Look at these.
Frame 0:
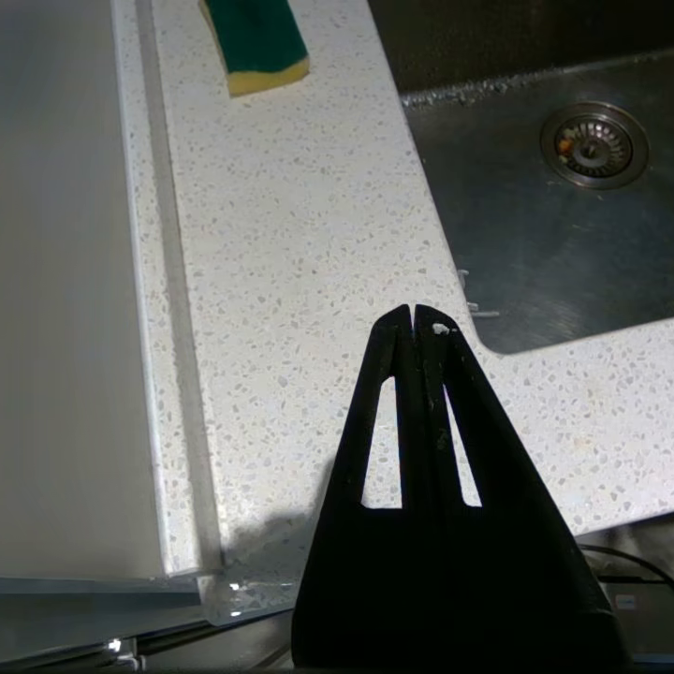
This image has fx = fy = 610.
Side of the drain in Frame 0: right.
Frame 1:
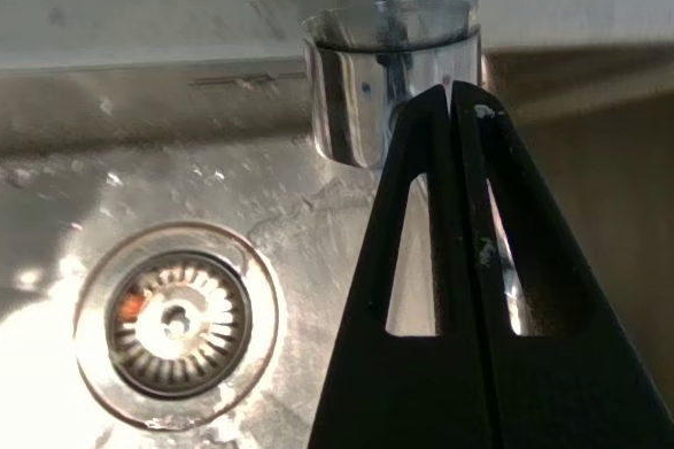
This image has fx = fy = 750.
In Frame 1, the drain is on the left.
